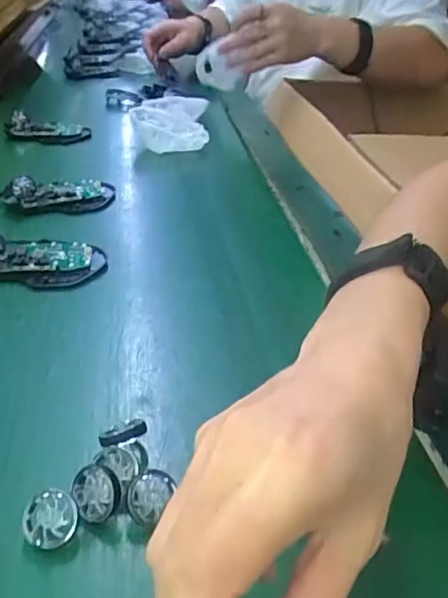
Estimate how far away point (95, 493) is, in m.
0.26
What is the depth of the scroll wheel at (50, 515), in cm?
26.3
